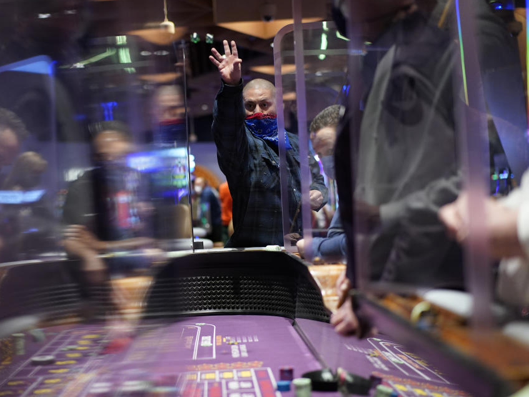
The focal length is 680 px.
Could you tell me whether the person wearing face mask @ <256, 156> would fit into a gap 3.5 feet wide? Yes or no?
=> yes
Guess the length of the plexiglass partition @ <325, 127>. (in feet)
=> approximately 3.4 feet
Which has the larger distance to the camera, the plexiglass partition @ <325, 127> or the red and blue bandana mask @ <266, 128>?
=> the red and blue bandana mask
